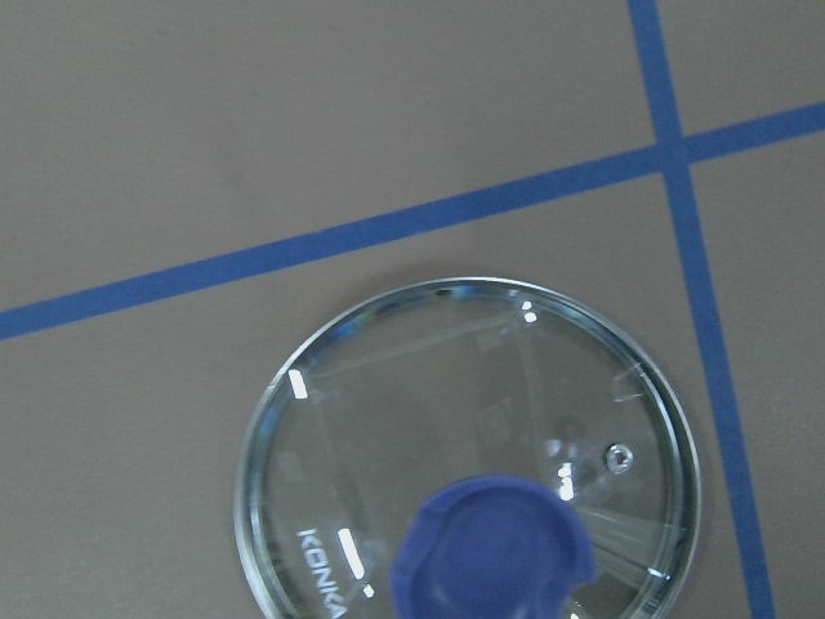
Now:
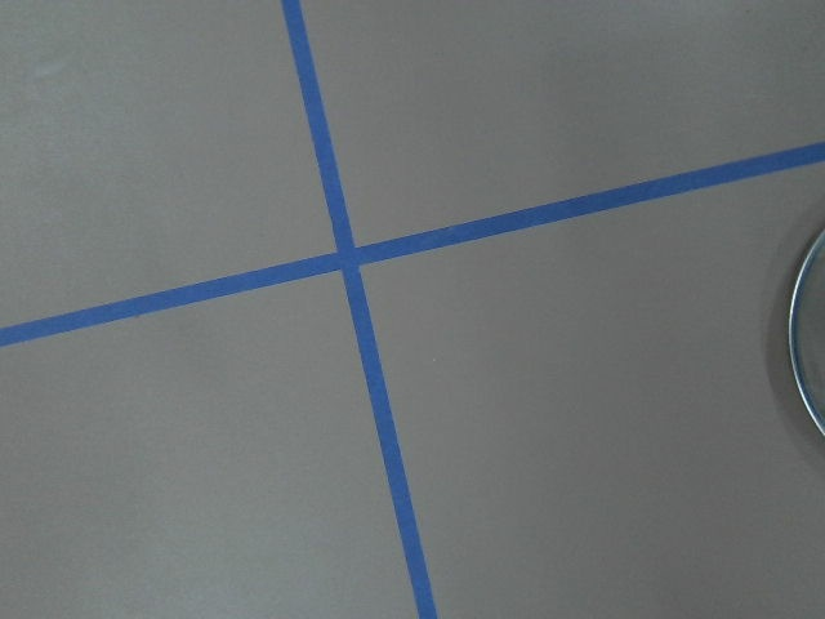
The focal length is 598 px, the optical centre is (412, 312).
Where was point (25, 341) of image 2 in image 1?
out of view
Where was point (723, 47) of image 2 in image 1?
[156, 88]
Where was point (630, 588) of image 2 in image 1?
out of view
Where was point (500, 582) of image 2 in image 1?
out of view
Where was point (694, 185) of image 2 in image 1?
[129, 297]
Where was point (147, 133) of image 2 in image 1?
out of view
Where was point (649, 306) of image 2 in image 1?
[82, 469]
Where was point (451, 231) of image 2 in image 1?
out of view
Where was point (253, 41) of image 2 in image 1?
out of view
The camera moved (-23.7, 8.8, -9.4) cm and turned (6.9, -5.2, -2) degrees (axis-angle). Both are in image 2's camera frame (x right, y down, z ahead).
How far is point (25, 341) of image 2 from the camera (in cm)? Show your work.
In image 1: out of view, so can't triangulate
Estimated depth ≈ 34.5 cm
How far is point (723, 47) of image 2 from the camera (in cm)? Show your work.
In image 1: (156, 88)
Lens distortion: small
With the camera's turn undone = (156, 88) rotated by (-6.9, 5.2, 2) degrees = (232, 166)
Parallax in x = 232 - 723 = -491 px
Pixels from centre = 232 - 412 = -180 px
Depth = (focal length * move right - pixels from centre * move ahead) / parallax = (598 * (-23.7) - (-180) * (-9.4)) / (-491) = (-14172.6 - 1692) / (-491) = -15864.6 / (-491) = 32.3 cm
